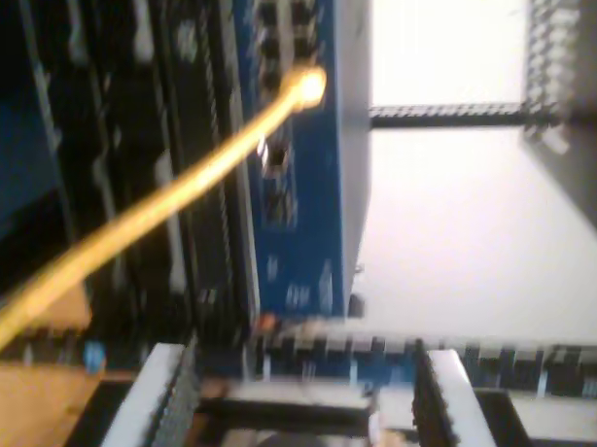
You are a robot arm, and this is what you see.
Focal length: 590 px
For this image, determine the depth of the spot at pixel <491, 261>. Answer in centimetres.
224.1 cm.
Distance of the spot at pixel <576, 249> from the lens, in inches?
That's 87.7 in.
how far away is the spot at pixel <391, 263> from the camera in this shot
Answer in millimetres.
The spot at pixel <391, 263> sits about 2238 mm away.
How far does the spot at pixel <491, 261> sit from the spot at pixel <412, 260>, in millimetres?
I'd say 300 mm.
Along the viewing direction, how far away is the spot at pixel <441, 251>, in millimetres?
Approximately 2213 mm.
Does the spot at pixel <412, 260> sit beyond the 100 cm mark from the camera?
yes
